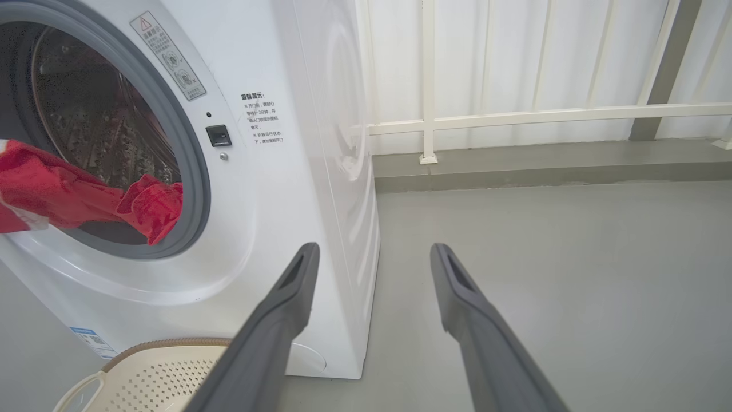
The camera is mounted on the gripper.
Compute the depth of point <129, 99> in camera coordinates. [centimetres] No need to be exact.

64

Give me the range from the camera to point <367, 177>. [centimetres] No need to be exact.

64

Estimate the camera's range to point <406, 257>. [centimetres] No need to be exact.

82

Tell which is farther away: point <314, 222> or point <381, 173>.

point <381, 173>

